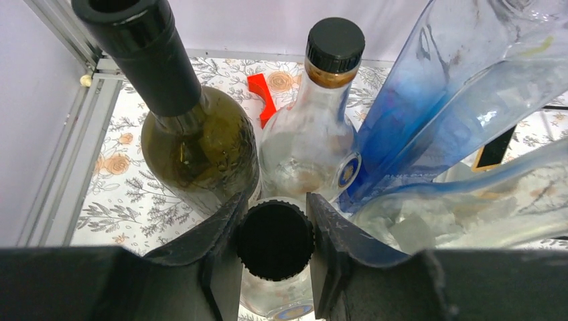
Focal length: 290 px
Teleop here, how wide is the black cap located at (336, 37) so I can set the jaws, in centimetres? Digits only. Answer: 2.8
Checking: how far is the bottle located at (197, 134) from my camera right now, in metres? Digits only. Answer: 0.166
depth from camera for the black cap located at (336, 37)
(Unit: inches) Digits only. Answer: 5.5
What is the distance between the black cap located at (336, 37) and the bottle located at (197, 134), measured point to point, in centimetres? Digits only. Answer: 9.2
